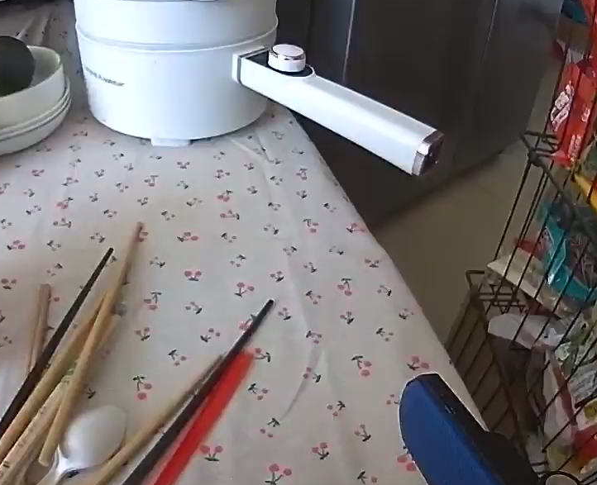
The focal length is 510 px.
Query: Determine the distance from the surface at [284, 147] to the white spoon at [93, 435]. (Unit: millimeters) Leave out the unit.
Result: 370
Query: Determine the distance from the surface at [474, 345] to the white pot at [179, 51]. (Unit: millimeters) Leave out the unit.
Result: 445
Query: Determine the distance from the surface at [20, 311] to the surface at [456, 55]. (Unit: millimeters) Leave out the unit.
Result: 758
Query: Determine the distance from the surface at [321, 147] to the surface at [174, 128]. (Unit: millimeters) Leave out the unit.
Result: 256
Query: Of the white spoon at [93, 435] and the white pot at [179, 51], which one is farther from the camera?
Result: white pot
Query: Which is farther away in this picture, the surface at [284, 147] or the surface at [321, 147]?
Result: surface at [321, 147]
